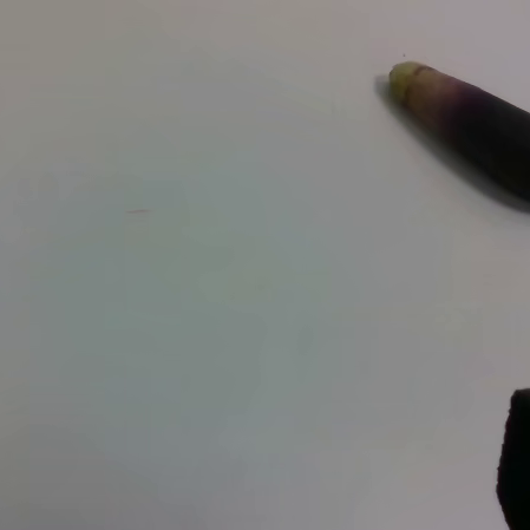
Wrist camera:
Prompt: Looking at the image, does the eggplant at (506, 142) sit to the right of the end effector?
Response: yes

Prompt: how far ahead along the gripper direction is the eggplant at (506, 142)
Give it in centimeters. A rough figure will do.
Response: 35 cm

